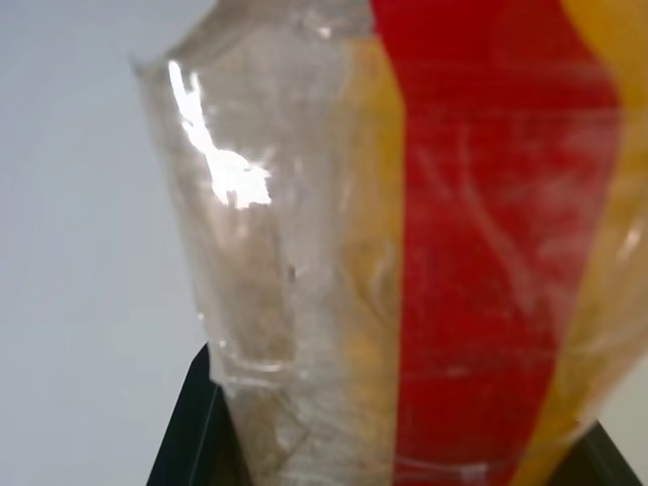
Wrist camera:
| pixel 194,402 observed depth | 6 cm |
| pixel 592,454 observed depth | 6 cm |
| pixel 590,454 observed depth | 7 cm |
